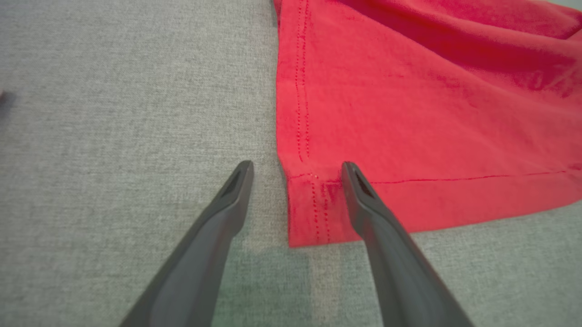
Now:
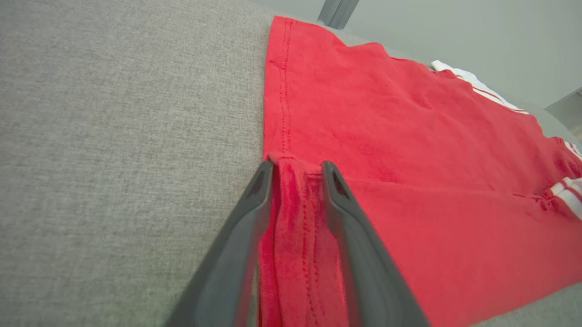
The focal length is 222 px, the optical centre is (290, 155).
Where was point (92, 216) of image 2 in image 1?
[110, 158]
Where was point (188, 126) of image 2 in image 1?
[190, 76]
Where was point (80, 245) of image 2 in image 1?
[102, 182]
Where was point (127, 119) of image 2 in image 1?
[135, 74]
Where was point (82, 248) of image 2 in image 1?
[104, 184]
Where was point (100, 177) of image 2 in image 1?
[114, 125]
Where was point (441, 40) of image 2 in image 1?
out of view
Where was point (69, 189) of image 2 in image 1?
[90, 137]
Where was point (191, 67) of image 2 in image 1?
[191, 21]
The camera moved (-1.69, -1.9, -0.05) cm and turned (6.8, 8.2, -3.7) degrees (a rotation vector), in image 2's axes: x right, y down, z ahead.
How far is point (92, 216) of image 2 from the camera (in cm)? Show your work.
Same point in image 1: (110, 158)
Lens distortion: too large to triangulate
Estimated depth ≈ 9.0 cm
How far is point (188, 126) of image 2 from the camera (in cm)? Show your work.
Same point in image 1: (190, 76)
Lens distortion: small
With the camera's turn undone = (190, 76) rotated by (-6.8, -8.2, 3.7) degrees = (158, 92)
Disparity in y = 92 − 126 = -34 px
Pixels from centre = 92 − 155 = -63 px
Depth = (focal length × move down − pixels from centre × move ahead) ÷ disparity = (222 × (-1.9) − (-63) × (-0.05)) ÷ (-34) = (-421.8 − 3.15) ÷ (-34) = -424.95 ÷ (-34) = 12.5 cm
